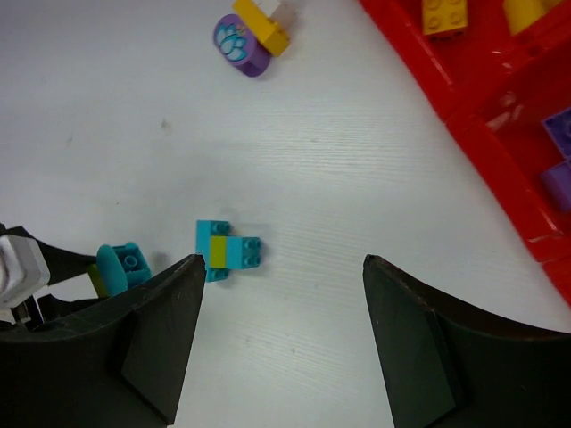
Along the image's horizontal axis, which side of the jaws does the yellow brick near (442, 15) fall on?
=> right
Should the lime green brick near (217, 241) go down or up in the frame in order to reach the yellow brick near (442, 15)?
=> up
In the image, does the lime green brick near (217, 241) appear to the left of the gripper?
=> Yes
